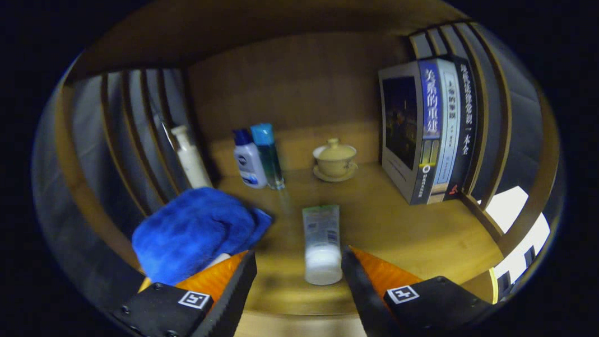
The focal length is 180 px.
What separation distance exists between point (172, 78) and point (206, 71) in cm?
9.5

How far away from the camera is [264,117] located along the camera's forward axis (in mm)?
437

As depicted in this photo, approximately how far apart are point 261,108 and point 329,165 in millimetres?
231

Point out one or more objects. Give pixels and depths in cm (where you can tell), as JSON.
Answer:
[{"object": "slim teal bottle", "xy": [269, 157], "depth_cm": 37.6}, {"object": "wooden countertop", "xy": [416, 235], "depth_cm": 20.7}, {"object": "white pump bottle", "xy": [190, 160], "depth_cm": 36.3}, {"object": "white squeeze tube", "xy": [321, 243]}, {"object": "saucer", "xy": [335, 178], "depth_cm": 38.7}, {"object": "crumpled blue cloth", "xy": [194, 232], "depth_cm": 17.9}]

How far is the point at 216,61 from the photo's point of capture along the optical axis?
0.366m

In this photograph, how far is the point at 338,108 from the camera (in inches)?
16.14

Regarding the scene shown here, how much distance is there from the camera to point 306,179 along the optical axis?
430mm

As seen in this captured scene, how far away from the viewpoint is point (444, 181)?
0.780ft

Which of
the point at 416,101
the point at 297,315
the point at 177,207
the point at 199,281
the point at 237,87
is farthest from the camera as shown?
the point at 237,87

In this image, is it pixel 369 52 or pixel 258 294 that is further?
pixel 369 52

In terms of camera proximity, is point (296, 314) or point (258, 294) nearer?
point (296, 314)

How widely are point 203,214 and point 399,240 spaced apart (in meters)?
0.263

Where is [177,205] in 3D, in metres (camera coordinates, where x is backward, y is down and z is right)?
(-0.241, 0.065, -0.196)

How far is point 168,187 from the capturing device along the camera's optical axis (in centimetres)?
31.3

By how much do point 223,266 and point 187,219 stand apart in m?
0.140

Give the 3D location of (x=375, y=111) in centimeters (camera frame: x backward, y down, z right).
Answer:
(-40.0, -16.1, 18.3)

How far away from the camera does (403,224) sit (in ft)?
0.773

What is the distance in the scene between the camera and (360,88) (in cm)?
38.0
